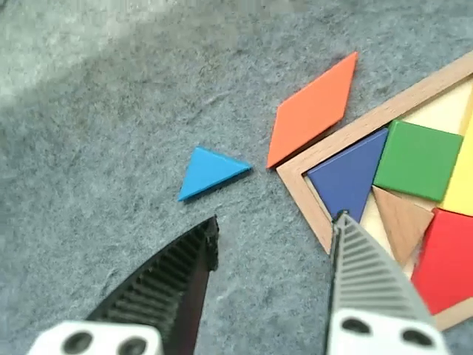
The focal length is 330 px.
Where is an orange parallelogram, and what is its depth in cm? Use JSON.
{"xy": [314, 107], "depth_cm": 17.9}
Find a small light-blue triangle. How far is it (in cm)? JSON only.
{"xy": [208, 170], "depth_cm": 19.1}
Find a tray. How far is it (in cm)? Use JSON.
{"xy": [297, 175], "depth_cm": 18.5}
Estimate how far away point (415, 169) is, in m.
0.17
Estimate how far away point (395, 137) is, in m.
0.17
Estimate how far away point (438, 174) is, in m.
0.17
